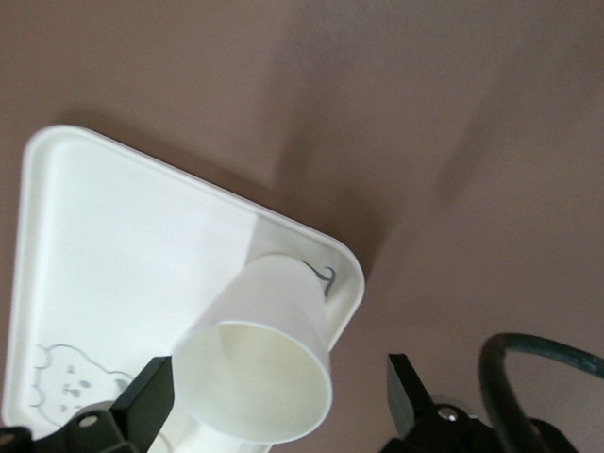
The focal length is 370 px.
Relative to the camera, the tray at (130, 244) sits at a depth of 9.6 inches.
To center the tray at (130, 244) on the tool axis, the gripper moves 4.1 inches to the left and 1.5 inches up.
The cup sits 1.7 inches from the gripper's fingertips.
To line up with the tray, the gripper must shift left.
